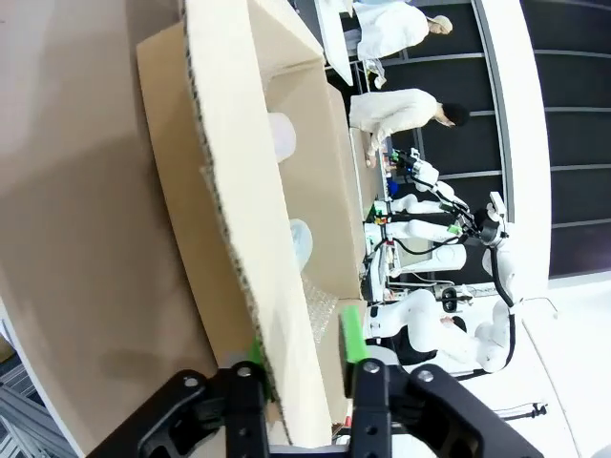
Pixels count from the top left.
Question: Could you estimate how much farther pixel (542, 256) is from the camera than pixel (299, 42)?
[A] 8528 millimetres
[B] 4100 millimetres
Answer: [B]

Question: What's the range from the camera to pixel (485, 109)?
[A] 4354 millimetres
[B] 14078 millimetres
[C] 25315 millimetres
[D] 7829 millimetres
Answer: [A]

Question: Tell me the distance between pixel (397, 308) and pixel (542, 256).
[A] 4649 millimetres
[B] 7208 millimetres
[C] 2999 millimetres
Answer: [A]

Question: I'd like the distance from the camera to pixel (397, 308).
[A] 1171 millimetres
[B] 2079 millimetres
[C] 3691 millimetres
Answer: [A]

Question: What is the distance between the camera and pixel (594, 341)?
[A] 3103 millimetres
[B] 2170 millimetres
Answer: [A]

